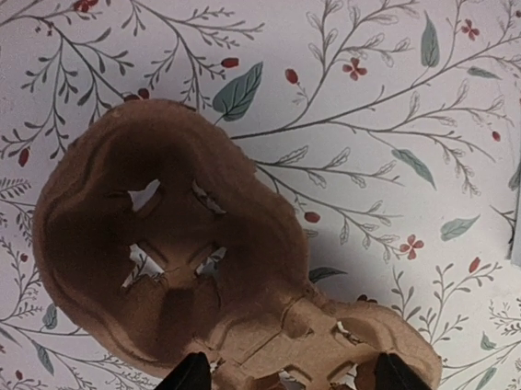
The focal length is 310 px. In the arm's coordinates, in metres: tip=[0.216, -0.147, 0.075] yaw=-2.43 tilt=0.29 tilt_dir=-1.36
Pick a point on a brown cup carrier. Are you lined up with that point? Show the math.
Brown cup carrier: at (259, 320)
Going straight down, the gripper lands at: (282, 325)
Error right in the image ≈ -0.009 m
Error up in the image ≈ 0.003 m
Image right, in the arm's axes = (cos(yaw), sin(yaw)) = (cos(-2.43), sin(-2.43)) = (-0.757, -0.653)
Image up, in the arm's axes = (-sin(yaw), cos(yaw)) = (0.653, -0.757)
Move = error right × image right + error up × image up = -0.009 × (-0.757, -0.653) + 0.003 × (0.653, -0.757) = (0.009, 0.004) m
Target = tip + move = (0.216, -0.147) + (0.009, 0.004) = (0.225, -0.143) m
Distance to move = √(0.009² + 0.004²) = 0.010 m
Lined up (within 0.02 m)? 0.010 < 0.02, so yes
